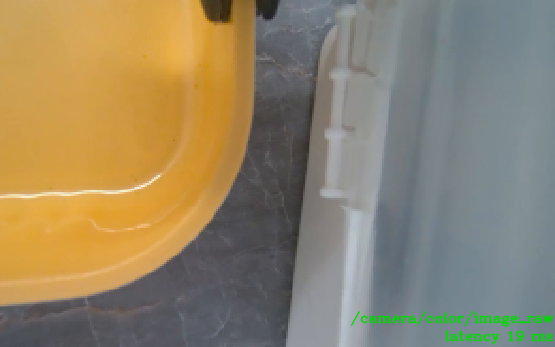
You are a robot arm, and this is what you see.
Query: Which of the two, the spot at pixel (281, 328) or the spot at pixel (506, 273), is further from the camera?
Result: The spot at pixel (281, 328) is further away.
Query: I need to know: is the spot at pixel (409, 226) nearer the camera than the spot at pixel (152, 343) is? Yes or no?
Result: yes
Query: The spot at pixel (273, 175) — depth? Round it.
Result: The camera is 16 cm from the spot at pixel (273, 175).
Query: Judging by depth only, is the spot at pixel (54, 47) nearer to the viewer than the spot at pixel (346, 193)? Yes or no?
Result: no
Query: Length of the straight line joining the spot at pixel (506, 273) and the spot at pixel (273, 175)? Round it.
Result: About 10 cm, straight-line.
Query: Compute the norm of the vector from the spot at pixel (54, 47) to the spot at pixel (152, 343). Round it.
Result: Straight line: 13 cm.
